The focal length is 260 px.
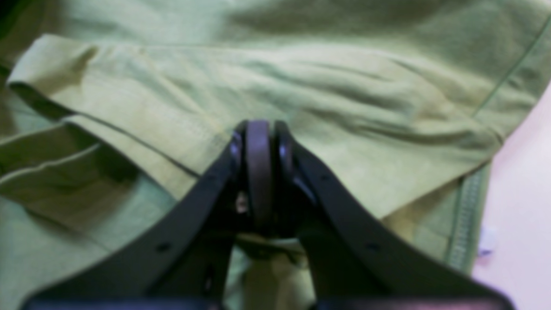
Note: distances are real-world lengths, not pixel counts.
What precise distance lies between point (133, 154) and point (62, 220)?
0.053 metres

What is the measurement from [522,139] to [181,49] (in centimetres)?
17.7

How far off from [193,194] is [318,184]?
38 millimetres

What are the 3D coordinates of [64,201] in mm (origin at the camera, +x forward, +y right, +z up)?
(117, -99, -22)

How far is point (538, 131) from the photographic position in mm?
124

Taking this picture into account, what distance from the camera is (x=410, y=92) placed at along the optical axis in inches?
4.86

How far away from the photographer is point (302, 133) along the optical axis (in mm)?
119

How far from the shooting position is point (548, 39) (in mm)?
123

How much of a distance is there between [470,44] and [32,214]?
23.4 centimetres

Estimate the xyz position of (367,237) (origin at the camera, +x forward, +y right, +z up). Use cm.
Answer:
(6.0, 2.2, -1.9)

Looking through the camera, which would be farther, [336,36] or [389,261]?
[336,36]

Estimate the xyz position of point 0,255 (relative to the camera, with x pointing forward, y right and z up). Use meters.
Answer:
(0.118, -0.134, -0.049)

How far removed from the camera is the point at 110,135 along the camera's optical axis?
0.353 feet

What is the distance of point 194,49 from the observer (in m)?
0.136

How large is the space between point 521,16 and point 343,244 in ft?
0.491

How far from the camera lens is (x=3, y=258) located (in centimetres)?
11.8

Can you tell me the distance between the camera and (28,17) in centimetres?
14.0

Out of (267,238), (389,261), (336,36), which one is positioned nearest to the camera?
(389,261)

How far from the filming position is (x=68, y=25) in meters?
0.139

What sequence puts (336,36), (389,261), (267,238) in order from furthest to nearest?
(336,36) > (267,238) > (389,261)

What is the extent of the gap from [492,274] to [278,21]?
15.9 cm

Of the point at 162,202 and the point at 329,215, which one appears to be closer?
the point at 329,215

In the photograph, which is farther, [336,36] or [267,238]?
[336,36]
